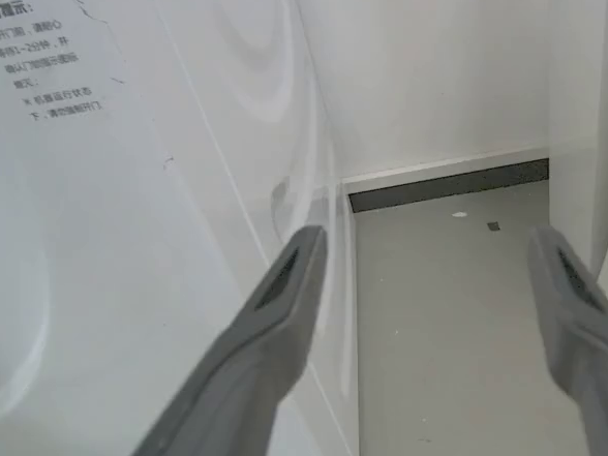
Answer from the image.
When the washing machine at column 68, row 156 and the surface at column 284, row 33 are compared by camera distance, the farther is the surface at column 284, row 33.
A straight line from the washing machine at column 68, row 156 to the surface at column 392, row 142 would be 0.635 meters long.
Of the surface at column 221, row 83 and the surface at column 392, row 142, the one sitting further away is the surface at column 392, row 142.
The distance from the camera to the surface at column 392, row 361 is 0.640 meters.
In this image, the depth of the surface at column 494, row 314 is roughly 0.640 meters.
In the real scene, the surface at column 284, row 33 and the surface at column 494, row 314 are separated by 0.431 meters, point to point.
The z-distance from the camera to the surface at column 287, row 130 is 0.490 meters.
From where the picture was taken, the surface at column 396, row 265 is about 0.776 meters away.
